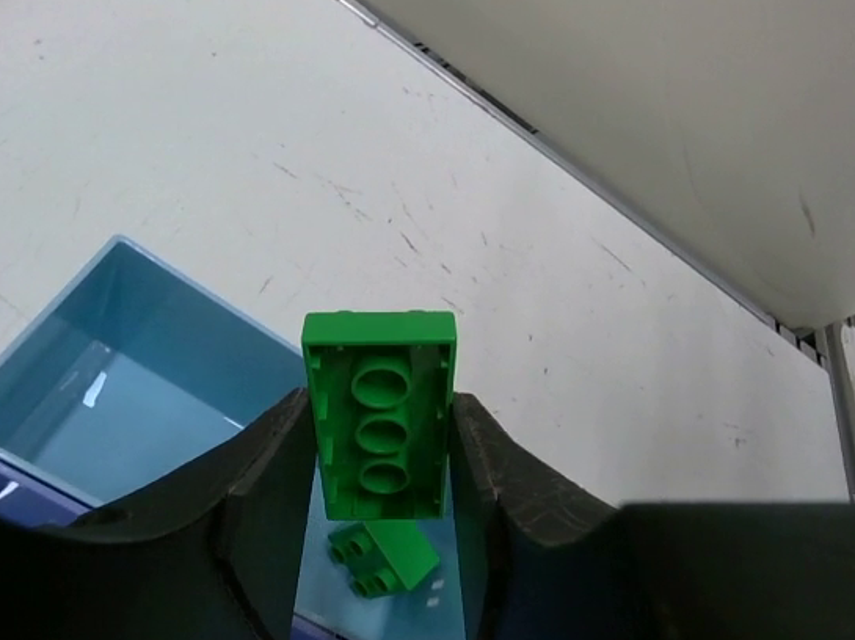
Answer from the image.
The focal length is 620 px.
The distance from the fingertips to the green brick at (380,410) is 1.1 cm.
